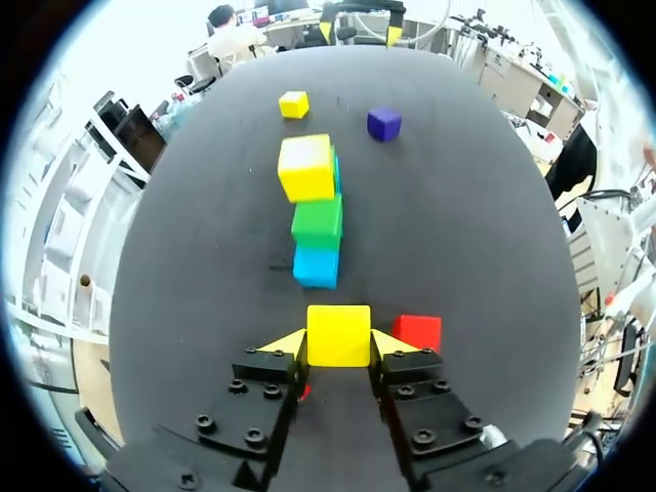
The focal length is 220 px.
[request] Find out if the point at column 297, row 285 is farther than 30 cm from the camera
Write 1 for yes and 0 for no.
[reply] 0
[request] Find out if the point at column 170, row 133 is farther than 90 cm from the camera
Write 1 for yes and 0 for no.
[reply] 1
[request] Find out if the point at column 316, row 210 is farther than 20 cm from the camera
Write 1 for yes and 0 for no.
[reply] 0
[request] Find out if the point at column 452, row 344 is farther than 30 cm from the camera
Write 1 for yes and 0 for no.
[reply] 0
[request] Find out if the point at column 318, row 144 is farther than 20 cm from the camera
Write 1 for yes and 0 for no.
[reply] 0
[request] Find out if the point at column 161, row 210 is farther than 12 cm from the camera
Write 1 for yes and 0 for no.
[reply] 1
